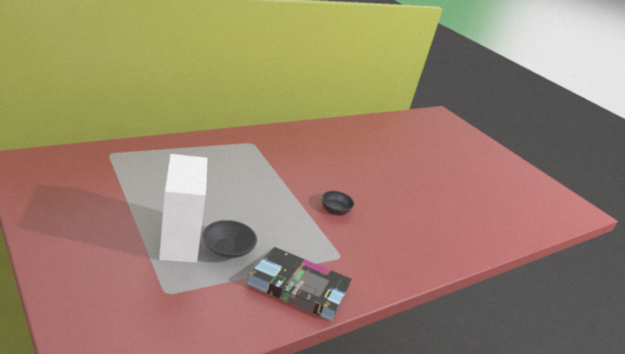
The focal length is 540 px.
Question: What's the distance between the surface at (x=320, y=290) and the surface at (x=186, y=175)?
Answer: 267 millimetres.

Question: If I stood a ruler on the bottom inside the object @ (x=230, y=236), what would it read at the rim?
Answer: 22 millimetres.

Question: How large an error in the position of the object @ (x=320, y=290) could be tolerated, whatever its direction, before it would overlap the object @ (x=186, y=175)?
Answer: 86 millimetres.

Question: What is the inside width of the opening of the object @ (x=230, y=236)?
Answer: 81 millimetres.

